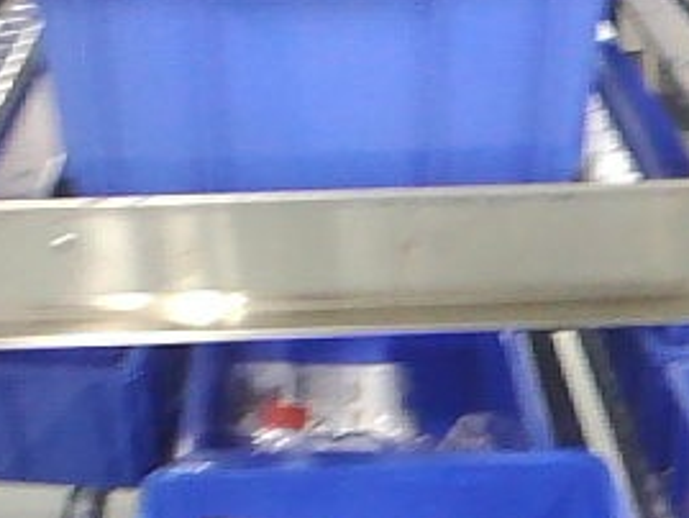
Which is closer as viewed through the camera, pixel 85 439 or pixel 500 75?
pixel 500 75

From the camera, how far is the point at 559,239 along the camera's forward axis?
2.568 ft

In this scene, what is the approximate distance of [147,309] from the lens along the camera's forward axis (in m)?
0.782

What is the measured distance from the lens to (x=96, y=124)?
79.1 cm

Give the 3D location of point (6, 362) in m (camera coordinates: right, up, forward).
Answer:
(-0.350, -0.107, 1.299)

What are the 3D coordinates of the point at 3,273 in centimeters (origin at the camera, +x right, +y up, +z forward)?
(-20.8, -0.9, 77.2)

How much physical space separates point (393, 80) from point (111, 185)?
0.628ft

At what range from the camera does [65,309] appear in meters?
0.785

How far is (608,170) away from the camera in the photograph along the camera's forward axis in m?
0.841

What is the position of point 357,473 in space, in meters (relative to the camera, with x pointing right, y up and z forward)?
(0.012, -0.204, 1.193)

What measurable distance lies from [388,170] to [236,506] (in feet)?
1.638

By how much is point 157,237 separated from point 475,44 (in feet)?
0.734

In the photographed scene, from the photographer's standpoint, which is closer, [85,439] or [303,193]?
[303,193]

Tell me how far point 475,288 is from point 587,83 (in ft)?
0.482

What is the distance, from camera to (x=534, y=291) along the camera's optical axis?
799mm

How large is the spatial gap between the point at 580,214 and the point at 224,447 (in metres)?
0.613

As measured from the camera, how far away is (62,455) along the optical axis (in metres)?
1.361

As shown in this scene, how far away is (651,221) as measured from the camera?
783 mm

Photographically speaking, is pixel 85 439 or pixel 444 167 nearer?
pixel 444 167

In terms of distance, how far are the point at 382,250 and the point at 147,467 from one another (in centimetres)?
67.7

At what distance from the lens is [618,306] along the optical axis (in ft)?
2.660
